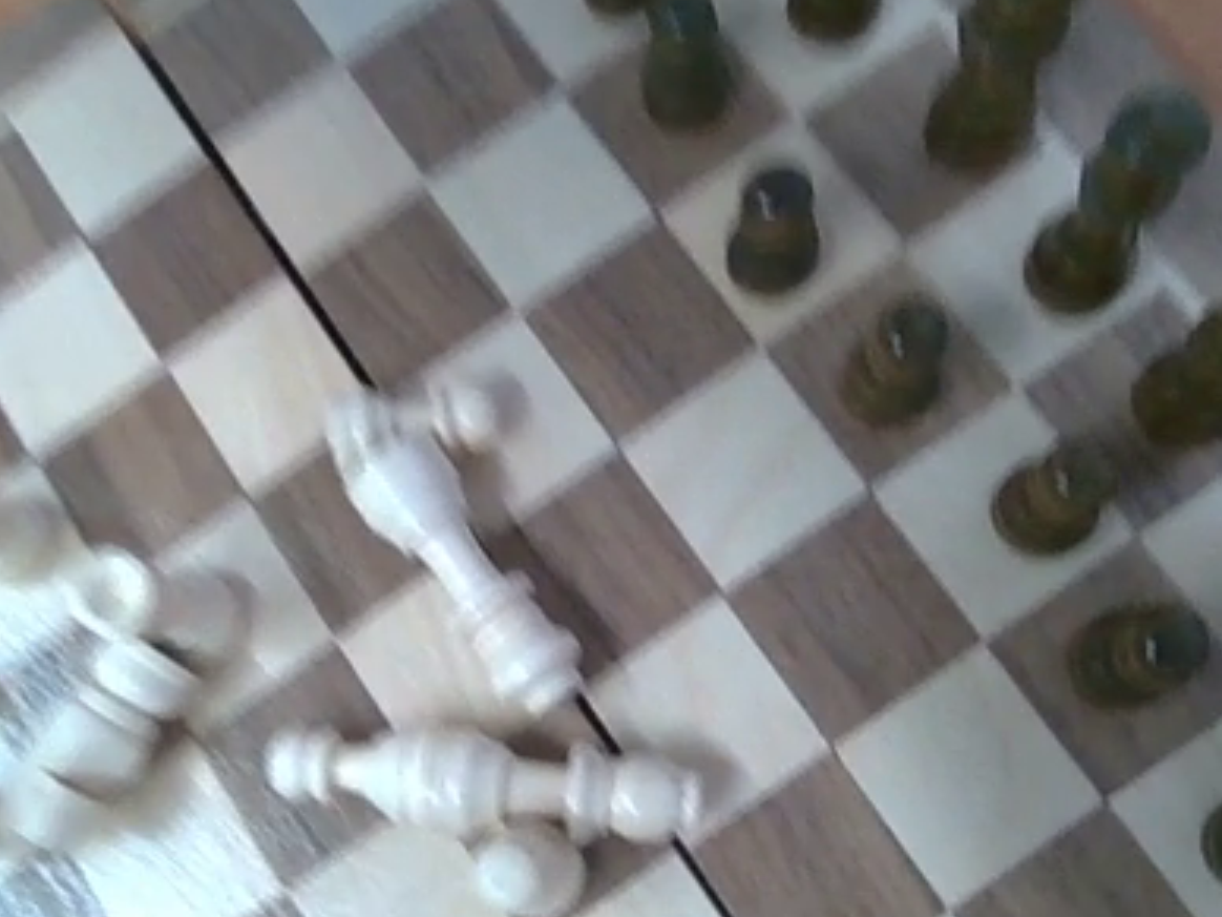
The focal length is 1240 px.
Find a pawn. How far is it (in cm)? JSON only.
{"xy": [1138, 653], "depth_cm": 17.1}
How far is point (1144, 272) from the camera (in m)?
0.204
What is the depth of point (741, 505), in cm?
20.6
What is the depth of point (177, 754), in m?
0.212
